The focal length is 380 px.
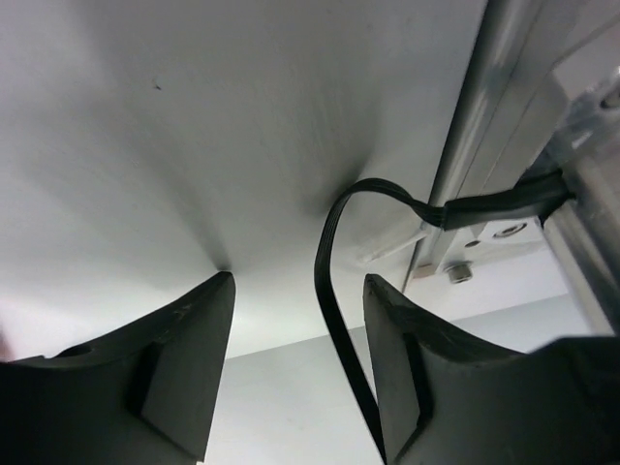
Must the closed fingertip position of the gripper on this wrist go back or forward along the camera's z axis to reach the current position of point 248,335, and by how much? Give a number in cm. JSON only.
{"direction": "forward", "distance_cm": 12.5}

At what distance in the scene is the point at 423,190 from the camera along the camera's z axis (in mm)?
121

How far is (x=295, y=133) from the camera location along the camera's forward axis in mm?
82

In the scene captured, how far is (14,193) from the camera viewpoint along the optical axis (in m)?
0.079

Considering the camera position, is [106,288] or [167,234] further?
[106,288]

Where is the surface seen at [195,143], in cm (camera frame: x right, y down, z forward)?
(-2.4, -1.9, 7.8)

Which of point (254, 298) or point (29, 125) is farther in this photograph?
point (254, 298)

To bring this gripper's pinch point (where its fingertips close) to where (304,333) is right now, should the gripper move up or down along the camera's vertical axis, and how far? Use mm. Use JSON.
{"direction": "down", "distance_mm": 65}

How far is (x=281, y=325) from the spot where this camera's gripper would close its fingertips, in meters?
0.126

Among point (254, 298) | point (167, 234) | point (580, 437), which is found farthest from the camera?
point (254, 298)

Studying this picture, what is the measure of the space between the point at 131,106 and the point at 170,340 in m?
0.049

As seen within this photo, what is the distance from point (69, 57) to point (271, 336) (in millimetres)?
265

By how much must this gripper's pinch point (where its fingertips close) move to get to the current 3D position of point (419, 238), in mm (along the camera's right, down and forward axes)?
(52, -16, 13)

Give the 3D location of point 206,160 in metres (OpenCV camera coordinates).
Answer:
(-0.023, -0.017, 0.084)

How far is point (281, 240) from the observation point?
0.434 ft

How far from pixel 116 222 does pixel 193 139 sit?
0.126 feet

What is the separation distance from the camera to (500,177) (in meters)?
0.102

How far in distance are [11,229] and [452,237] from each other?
13.8cm

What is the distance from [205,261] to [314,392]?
0.325 metres

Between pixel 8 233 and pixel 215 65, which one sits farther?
pixel 8 233

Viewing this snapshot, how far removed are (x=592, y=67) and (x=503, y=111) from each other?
19 millimetres

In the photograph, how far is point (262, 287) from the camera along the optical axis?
176 mm

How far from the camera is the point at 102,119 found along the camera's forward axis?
0.219 ft

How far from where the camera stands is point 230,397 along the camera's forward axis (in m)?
0.423

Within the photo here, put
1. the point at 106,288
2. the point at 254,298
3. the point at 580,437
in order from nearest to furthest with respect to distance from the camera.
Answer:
the point at 580,437 < the point at 106,288 < the point at 254,298

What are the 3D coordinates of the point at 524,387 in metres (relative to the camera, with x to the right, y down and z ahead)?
(0.025, 0.018, 0.044)

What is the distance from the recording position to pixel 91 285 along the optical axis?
132 millimetres
